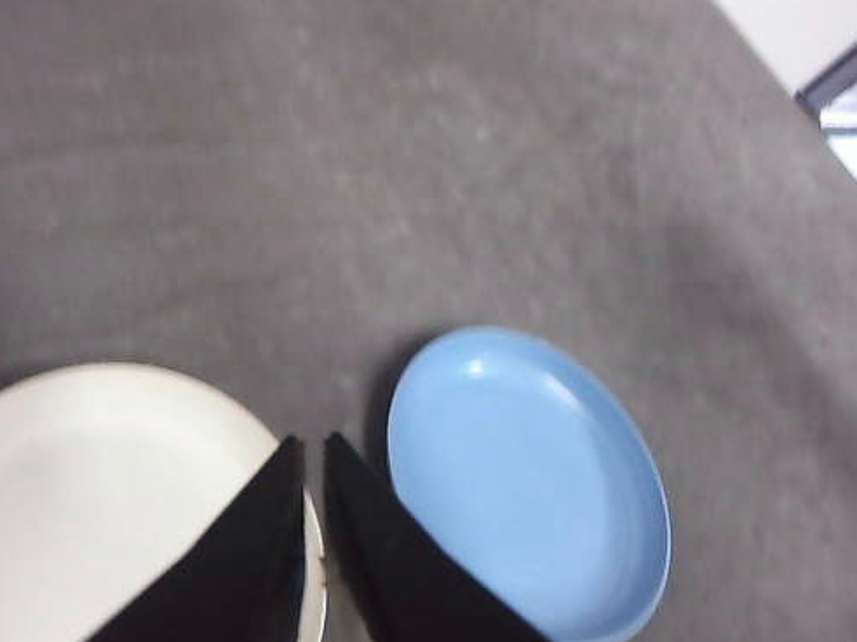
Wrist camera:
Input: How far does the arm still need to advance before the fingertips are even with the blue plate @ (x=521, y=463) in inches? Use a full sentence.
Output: Along the tool axis, the blue plate @ (x=521, y=463) sits beyond the tool tip by 12.8 inches.
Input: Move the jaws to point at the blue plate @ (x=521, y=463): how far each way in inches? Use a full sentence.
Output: The planar move that aligns the end effector with the blue plate @ (x=521, y=463) is 5.1 inches right and 8.8 inches down.
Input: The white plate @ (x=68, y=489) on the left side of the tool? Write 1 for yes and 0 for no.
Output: 1
